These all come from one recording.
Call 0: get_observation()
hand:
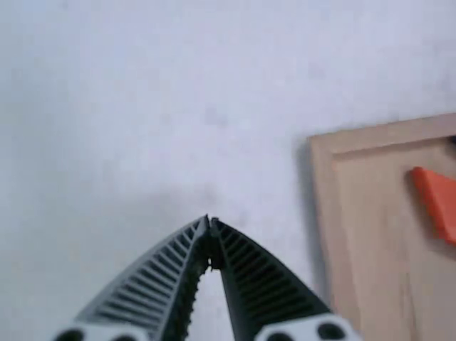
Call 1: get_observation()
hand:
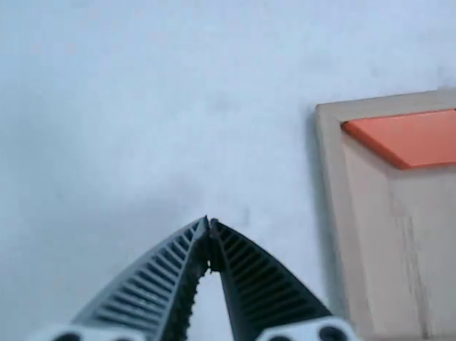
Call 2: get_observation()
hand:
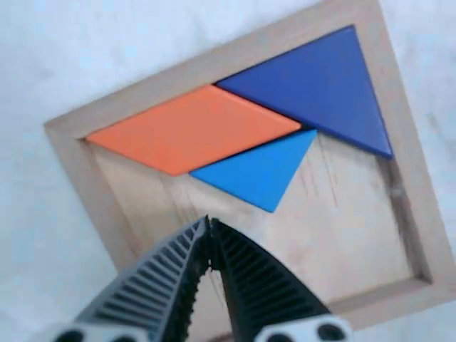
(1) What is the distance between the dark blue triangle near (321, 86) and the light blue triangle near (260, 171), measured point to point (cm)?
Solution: 3.5 cm
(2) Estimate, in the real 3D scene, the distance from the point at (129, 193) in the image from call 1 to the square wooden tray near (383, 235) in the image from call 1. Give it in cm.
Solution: 12.0 cm
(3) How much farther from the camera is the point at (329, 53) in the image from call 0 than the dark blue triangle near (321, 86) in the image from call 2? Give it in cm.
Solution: 4.2 cm
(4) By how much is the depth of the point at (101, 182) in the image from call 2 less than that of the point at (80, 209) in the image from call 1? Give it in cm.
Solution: 4.3 cm
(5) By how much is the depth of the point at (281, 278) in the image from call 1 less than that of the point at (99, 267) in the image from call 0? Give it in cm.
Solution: 5.7 cm
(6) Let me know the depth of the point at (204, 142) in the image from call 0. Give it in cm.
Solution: 15.2 cm
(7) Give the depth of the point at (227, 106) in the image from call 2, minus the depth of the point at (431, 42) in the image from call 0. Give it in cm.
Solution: -3.8 cm
